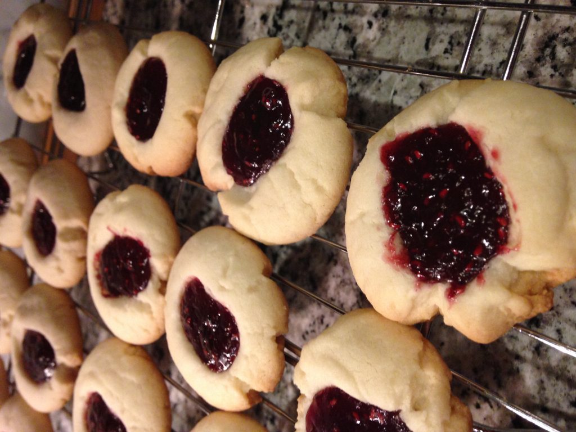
Please work out how wide the pale shortbread cookie located at [303, 155] is. Report lengths in mm. Tell me briefly.

Probably around 50 millimetres.

